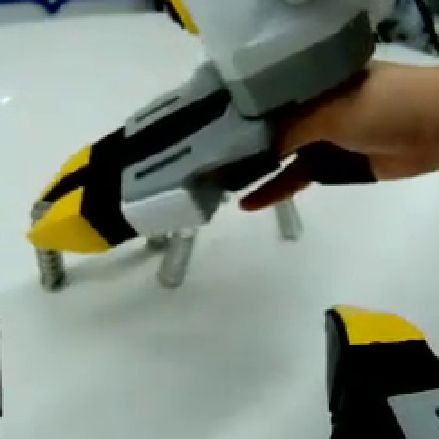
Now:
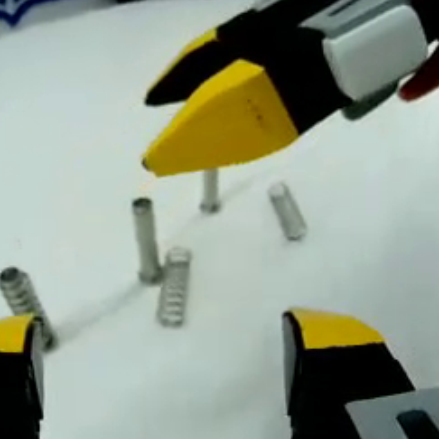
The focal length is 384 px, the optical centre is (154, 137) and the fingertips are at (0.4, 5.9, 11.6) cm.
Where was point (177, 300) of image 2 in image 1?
[178, 267]
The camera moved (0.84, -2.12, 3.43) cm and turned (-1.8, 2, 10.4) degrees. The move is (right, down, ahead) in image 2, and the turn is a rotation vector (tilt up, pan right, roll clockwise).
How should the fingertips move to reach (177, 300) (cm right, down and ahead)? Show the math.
In image 1: (178, 267)
Lens distortion: too large to triangulate
Depth by eye ≈ 20.3 cm
Right of the camera ≈ 1.3 cm
Down from the camera ≈ 9.2 cm
From the fingertips = (right, down, depth) - fingertips = (1.3, 9.2, 20.3) - (0.4, 5.9, 11.6) = (0.9, 3.3, 8.7) cm
Between the fingers? no
